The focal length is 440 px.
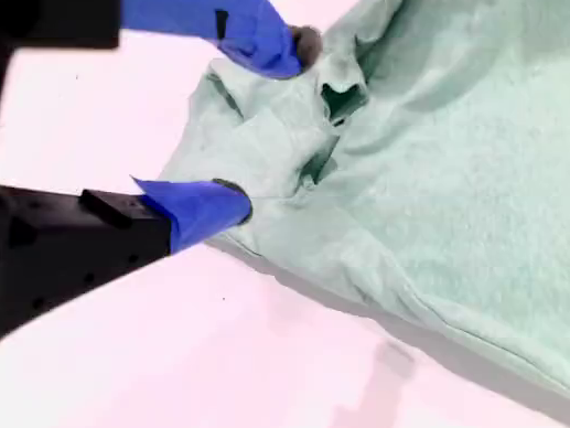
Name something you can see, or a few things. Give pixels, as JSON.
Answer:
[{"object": "t-shirt", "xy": [469, 167]}]

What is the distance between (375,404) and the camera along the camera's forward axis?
0.134 meters

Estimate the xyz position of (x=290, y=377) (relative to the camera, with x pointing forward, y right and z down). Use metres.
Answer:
(0.155, 0.002, 0.060)

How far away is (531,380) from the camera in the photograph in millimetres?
111

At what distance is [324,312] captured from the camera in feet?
0.522

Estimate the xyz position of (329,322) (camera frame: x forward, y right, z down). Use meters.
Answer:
(0.156, 0.016, 0.039)

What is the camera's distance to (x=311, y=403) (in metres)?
0.146

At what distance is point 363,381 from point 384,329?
0.059 feet

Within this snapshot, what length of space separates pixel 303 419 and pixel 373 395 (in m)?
0.027

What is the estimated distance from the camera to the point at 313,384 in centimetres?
14.8

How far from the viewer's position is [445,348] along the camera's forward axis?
0.424ft

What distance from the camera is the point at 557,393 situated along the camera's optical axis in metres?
0.108

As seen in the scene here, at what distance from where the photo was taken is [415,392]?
0.129 m

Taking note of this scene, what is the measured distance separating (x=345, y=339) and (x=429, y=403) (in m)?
0.034
